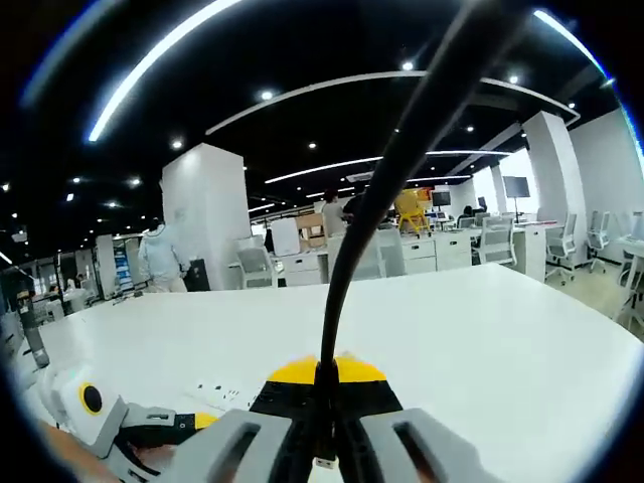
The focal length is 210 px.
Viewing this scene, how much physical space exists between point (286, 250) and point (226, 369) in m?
2.035

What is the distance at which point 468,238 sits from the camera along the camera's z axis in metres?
1.792

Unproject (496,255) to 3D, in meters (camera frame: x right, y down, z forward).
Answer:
(1.791, -0.008, 1.693)

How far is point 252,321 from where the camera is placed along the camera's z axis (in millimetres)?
513

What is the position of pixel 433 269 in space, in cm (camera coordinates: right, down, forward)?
(106.2, 13.2, 190.2)

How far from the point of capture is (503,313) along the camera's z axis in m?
0.296

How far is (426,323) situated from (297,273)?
6.382 ft

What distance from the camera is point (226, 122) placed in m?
2.224

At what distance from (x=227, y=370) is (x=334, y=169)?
549.5 cm

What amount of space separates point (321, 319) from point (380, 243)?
84.9cm

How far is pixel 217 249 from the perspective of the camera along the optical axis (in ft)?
8.490

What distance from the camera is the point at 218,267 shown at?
8.393ft

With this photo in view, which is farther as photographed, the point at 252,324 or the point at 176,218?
the point at 176,218

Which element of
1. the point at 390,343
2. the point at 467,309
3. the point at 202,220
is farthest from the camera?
the point at 202,220

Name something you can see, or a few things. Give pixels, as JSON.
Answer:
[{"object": "data cable", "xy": [347, 252]}]

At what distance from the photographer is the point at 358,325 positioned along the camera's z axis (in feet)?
1.360

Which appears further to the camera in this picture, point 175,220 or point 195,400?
point 175,220

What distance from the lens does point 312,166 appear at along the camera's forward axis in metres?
5.154
